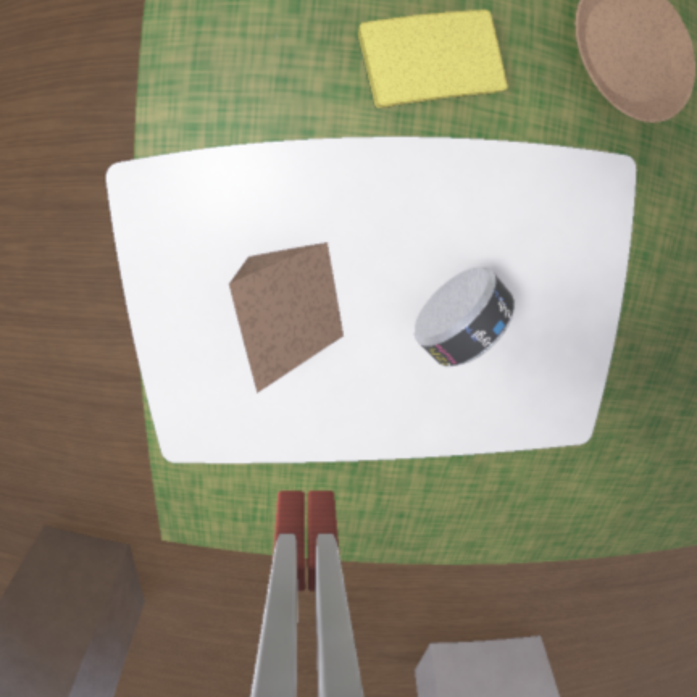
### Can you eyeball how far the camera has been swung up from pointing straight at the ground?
24 deg

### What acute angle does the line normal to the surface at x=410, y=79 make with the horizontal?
90 deg

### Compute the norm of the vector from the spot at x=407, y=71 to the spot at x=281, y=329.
22.1 cm

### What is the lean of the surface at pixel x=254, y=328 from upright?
39 deg

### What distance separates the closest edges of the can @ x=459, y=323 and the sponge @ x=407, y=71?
13.9 cm

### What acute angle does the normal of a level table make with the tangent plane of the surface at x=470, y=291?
0 deg

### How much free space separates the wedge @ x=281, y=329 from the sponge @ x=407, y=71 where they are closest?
12.0 cm

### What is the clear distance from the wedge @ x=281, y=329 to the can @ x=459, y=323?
6.7 cm

